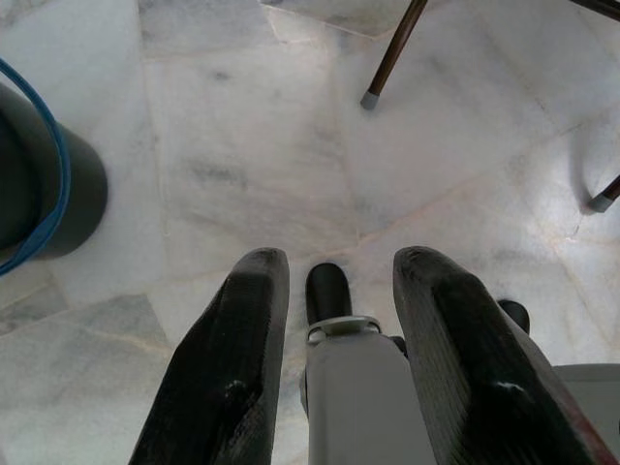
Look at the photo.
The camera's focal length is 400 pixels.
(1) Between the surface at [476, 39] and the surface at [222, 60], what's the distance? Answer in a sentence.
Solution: The direct distance between the surface at [476, 39] and the surface at [222, 60] works out to 0.438 metres.
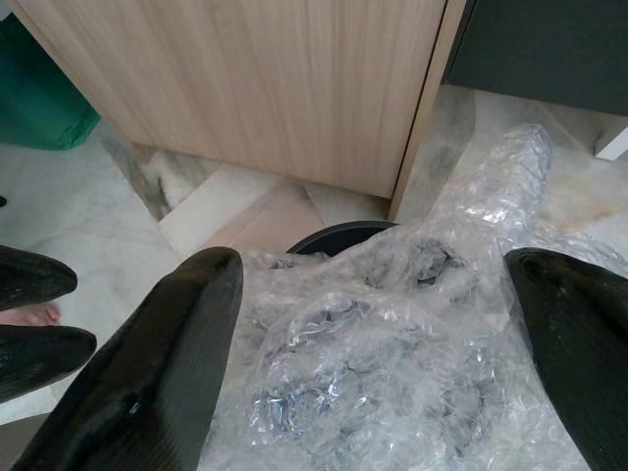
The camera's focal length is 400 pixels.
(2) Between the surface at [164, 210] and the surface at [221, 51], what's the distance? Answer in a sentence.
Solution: The direct distance between the surface at [164, 210] and the surface at [221, 51] works out to 0.435 metres.
